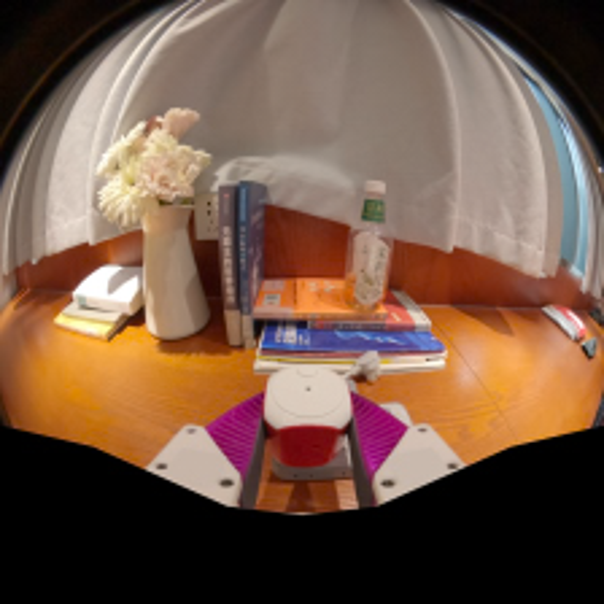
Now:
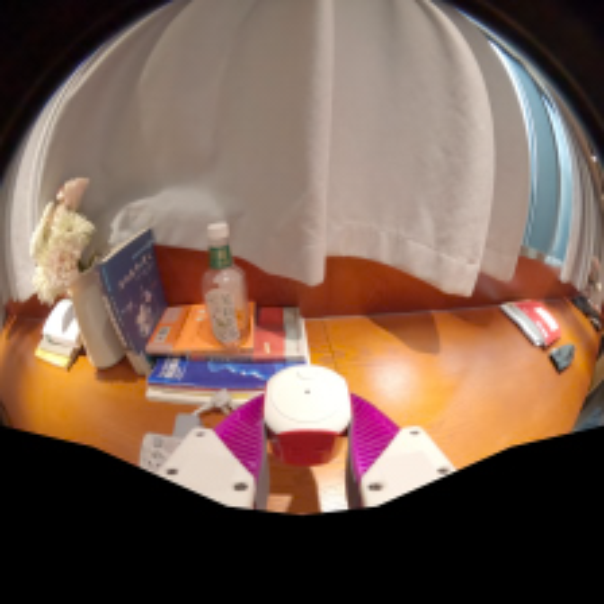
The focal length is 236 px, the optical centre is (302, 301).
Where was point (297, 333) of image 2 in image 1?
[414, 308]
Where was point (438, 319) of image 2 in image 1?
[504, 313]
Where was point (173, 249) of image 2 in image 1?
[287, 213]
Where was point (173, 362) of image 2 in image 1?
[289, 330]
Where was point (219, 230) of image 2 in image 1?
[377, 185]
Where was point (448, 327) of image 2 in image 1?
[514, 318]
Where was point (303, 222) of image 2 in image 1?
[445, 195]
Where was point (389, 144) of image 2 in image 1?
[476, 155]
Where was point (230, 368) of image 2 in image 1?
[363, 335]
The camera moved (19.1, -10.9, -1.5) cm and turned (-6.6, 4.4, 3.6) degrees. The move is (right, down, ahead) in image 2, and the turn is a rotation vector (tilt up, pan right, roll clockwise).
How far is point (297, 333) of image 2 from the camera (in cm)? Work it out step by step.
In image 1: (414, 308)
Lens distortion: too large to triangulate
Depth ~ 44.5 cm
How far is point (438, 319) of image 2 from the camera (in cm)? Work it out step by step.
In image 1: (504, 313)
Lens distortion: too large to triangulate
Depth ~ 55.8 cm
